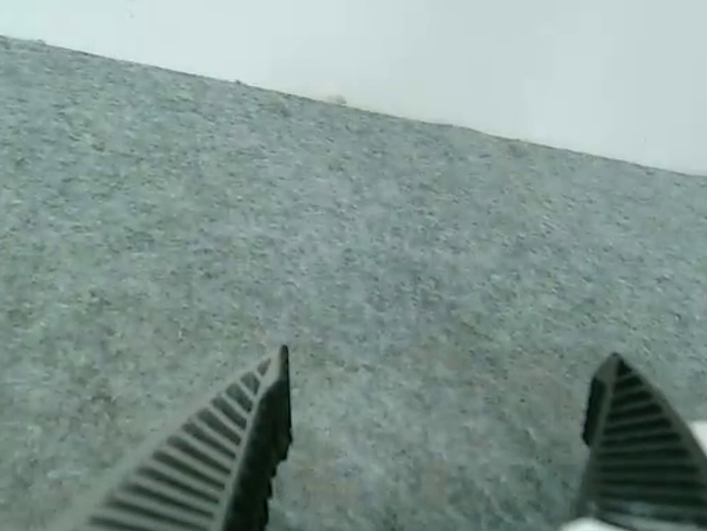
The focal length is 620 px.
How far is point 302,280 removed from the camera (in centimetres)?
30.3

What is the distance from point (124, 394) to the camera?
8.77 inches

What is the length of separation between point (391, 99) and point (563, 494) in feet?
1.074

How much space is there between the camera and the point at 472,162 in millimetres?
478

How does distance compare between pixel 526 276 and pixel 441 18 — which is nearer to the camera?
pixel 526 276

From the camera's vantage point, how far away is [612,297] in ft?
1.300

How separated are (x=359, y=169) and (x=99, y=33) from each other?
184 millimetres

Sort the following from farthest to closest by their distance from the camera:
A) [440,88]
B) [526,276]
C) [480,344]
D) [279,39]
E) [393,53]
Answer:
[440,88] → [393,53] → [279,39] → [526,276] → [480,344]

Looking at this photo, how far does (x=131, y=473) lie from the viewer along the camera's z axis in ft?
0.291

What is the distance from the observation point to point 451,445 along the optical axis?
0.845 ft

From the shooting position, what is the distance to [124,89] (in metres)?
0.380

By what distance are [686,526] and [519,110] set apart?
49.9 cm

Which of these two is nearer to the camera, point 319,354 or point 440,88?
point 319,354

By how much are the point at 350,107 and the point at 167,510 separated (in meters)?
0.425

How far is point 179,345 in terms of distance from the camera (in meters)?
0.248

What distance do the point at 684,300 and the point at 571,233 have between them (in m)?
0.086

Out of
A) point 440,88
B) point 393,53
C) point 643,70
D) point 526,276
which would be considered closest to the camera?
point 526,276

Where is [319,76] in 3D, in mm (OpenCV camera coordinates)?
(-25, -139, 458)

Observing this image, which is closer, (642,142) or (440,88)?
(440,88)

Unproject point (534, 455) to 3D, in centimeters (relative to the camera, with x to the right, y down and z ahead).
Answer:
(7.8, 8.2, 27.1)

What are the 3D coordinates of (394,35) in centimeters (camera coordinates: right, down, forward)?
(3.0, -16.8, 45.6)

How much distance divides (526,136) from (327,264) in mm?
314

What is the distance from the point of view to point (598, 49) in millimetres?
521
